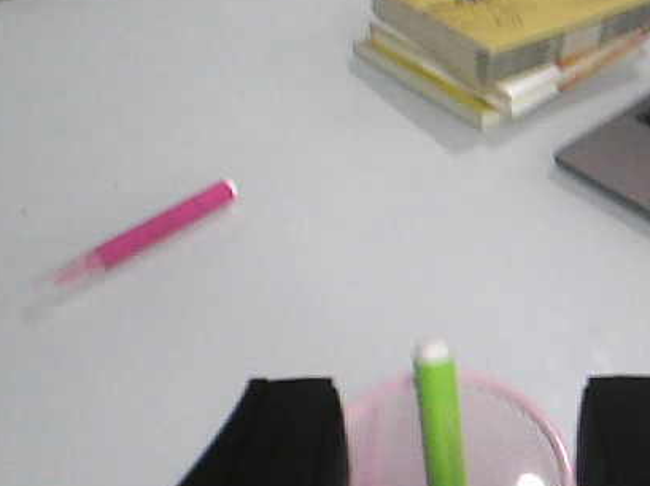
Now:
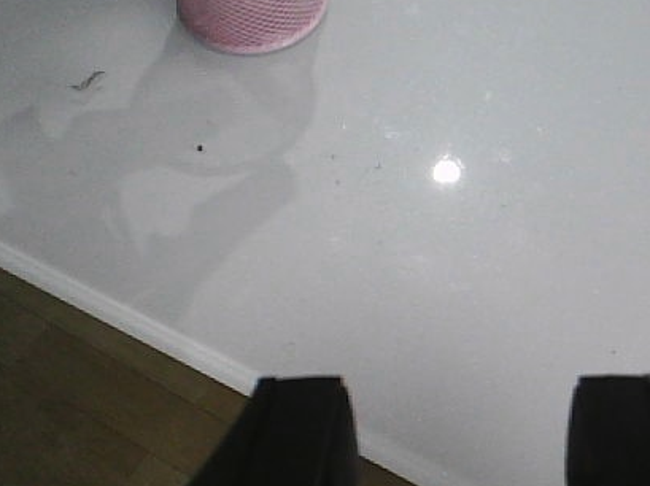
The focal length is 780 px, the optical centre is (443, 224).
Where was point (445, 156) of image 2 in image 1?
out of view
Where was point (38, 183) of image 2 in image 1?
out of view
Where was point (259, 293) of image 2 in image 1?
out of view
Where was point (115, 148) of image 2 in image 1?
out of view
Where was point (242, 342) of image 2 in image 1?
out of view
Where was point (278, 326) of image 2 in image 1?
out of view
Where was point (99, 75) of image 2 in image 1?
out of view
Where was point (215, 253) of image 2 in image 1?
out of view
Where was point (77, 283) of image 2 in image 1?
out of view
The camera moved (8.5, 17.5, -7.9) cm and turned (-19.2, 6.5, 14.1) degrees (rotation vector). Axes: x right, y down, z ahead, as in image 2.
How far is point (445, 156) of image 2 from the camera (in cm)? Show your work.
Match in image 1: out of view, so can't triangulate
Estimated depth ≈ 39.7 cm
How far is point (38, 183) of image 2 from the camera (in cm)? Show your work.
Match in image 1: out of view, so can't triangulate
Estimated depth ≈ 38.3 cm
